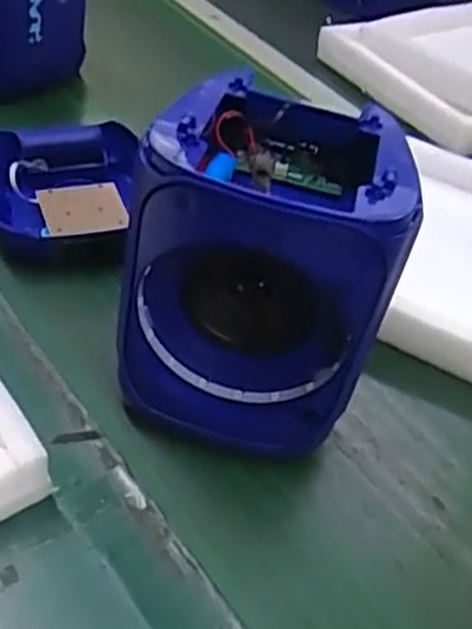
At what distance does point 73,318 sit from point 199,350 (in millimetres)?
155

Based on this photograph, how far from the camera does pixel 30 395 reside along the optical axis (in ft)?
1.850

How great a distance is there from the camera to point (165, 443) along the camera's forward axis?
0.563 metres

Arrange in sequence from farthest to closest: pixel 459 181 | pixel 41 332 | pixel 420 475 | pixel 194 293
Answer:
pixel 459 181 → pixel 41 332 → pixel 420 475 → pixel 194 293

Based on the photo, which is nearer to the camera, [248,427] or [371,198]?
[371,198]

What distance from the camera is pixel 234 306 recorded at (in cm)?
52.7

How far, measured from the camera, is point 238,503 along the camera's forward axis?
541 mm

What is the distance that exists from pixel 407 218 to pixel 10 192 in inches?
16.84

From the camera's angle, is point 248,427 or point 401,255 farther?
point 248,427

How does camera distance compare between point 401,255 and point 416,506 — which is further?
point 416,506

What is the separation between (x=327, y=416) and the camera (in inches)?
20.80

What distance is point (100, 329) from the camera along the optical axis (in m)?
0.631

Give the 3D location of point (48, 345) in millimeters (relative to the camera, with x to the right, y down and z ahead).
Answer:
(-157, 26, 637)

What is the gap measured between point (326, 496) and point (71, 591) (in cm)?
20.0

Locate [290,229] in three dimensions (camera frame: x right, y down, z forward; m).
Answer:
(0.031, -0.048, 0.433)

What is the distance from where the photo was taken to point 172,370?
0.542 metres

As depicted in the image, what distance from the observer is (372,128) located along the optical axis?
51.4 centimetres

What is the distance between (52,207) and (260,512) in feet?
1.174

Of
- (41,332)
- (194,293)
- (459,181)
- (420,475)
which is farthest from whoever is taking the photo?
(459,181)

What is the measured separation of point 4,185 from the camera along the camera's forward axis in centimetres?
73.5

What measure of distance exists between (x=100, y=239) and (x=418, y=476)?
32.8 centimetres

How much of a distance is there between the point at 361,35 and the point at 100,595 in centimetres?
92.1

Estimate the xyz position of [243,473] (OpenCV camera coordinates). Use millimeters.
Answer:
(5, 117, 554)
